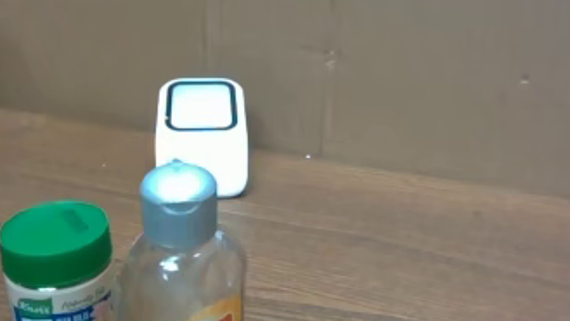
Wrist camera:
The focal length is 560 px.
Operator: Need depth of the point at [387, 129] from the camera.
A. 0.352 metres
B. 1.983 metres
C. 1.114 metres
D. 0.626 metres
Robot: D. 0.626 metres
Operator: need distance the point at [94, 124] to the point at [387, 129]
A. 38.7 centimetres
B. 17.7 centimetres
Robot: A. 38.7 centimetres
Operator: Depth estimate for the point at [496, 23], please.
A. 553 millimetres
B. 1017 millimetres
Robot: A. 553 millimetres
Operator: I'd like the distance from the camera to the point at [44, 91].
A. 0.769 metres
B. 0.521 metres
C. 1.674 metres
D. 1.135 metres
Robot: A. 0.769 metres
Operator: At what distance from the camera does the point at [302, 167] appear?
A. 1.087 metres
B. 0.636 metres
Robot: B. 0.636 metres
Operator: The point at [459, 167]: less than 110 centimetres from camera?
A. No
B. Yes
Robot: B. Yes
